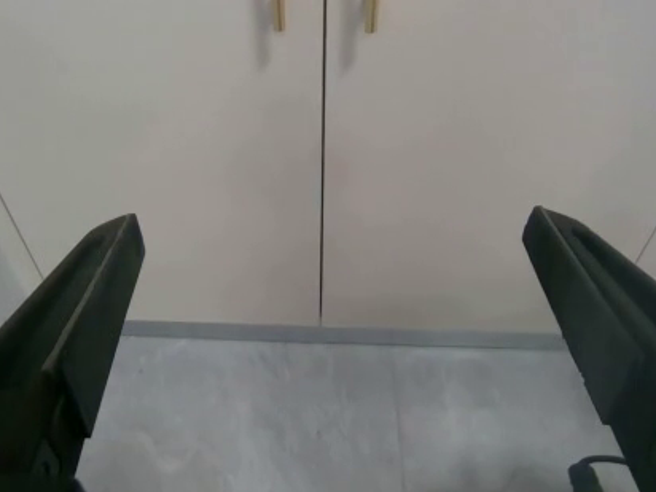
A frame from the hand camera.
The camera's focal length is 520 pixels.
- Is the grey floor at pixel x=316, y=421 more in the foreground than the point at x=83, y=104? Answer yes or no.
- no
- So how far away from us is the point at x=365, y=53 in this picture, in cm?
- 48.2 cm
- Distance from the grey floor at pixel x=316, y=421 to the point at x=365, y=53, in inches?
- 20.4 in
